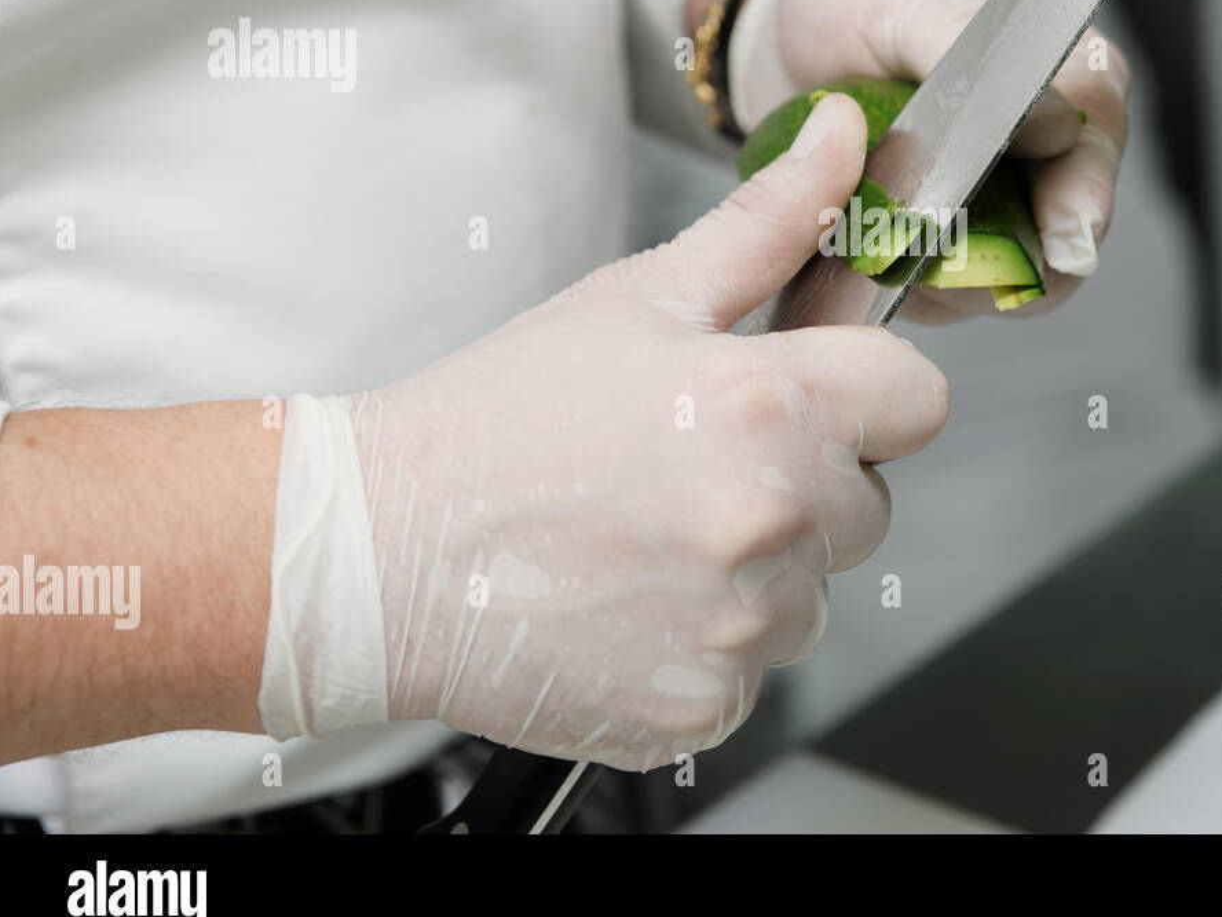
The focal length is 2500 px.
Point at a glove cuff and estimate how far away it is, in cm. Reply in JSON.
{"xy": [321, 581], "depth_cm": 53.8}
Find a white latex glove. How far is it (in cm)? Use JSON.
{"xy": [599, 496], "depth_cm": 54.8}
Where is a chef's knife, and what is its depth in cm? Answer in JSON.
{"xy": [957, 130], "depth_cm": 56.7}
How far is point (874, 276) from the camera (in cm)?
57.4
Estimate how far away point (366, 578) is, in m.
0.541
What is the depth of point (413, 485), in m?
0.545
